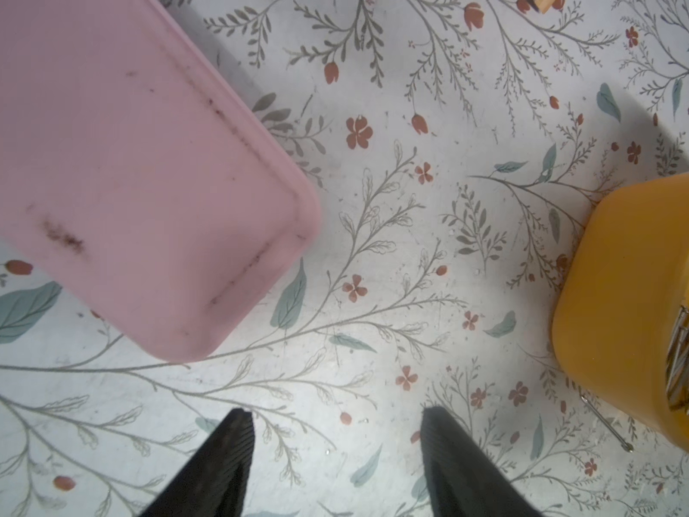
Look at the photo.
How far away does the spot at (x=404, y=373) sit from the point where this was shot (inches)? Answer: Approximately 6.9 inches.
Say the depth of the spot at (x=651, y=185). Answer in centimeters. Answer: Approximately 19.4 centimeters.
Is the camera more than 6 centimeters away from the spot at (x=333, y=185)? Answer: Yes.
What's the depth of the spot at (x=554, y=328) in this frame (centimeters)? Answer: Approximately 20.7 centimeters.
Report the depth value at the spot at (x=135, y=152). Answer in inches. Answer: Approximately 3.8 inches.
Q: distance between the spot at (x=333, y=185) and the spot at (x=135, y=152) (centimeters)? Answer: Approximately 8.7 centimeters.
